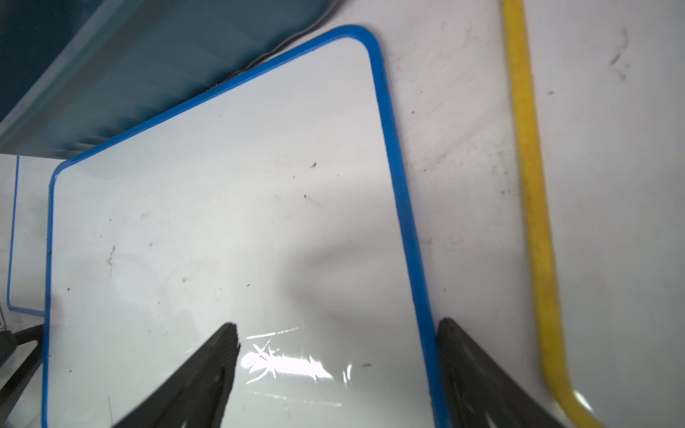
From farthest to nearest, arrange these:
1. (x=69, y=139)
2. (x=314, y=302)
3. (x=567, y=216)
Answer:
1. (x=69, y=139)
2. (x=314, y=302)
3. (x=567, y=216)

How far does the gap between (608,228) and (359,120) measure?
0.097 m

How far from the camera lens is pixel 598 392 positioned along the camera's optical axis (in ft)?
0.246

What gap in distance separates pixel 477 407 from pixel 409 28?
5.50 inches

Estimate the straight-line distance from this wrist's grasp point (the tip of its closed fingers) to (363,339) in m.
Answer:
0.019

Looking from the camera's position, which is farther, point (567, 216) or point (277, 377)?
point (277, 377)

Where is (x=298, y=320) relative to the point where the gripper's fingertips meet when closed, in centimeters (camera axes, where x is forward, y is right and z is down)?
(2.9, -2.0, 0.4)

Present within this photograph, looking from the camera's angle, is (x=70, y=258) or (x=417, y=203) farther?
(x=70, y=258)

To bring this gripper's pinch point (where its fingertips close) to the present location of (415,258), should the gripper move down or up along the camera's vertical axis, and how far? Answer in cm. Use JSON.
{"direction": "up", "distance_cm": 3.0}

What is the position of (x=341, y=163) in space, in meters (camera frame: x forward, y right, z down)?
(0.118, 0.003, -0.020)

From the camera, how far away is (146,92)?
5.67 inches

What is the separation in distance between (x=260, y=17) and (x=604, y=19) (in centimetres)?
13.0

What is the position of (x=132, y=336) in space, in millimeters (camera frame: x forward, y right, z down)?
(185, -156, 94)

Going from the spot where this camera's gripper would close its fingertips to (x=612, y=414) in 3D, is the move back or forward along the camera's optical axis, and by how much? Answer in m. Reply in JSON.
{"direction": "back", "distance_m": 0.022}

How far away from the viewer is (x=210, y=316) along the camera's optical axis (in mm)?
150

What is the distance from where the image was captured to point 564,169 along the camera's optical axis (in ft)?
0.269

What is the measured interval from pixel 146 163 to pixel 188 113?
0.192ft

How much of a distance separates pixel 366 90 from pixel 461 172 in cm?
5.6

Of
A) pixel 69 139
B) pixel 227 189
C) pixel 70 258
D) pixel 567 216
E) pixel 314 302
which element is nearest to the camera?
pixel 567 216

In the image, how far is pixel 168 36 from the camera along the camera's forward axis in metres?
0.110

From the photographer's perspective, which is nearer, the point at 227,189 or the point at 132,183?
the point at 227,189

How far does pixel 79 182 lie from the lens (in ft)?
0.801

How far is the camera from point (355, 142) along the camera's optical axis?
116 mm

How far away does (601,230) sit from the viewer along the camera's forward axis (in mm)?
77

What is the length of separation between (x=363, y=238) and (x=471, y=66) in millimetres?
81

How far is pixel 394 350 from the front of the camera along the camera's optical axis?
10.3cm

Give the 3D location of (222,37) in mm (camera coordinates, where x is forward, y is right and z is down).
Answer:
(117, -55, -77)
